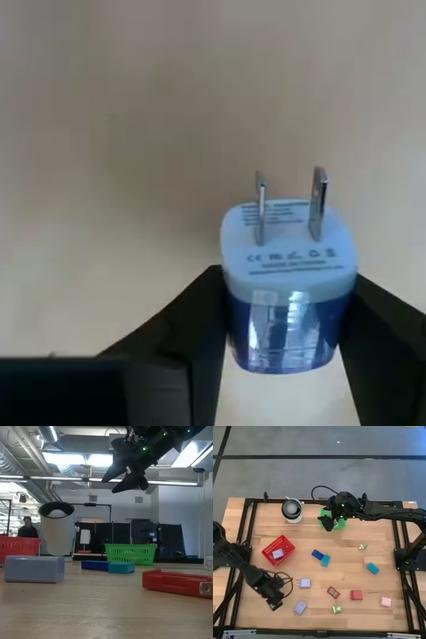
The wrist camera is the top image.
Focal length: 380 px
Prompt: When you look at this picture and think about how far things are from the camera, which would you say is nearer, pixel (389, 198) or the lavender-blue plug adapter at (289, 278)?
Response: the lavender-blue plug adapter at (289, 278)

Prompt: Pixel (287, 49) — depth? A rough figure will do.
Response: 10 centimeters

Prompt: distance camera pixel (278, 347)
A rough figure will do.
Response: 9 centimeters

